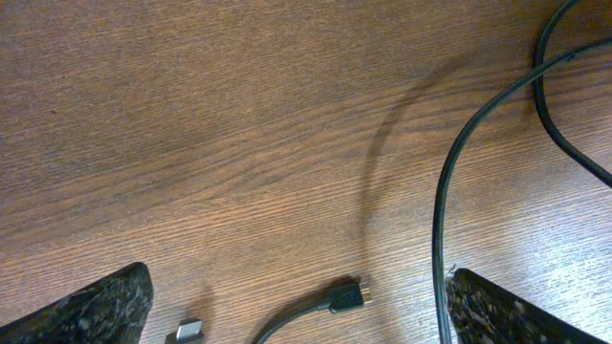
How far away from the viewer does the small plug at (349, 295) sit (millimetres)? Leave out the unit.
198
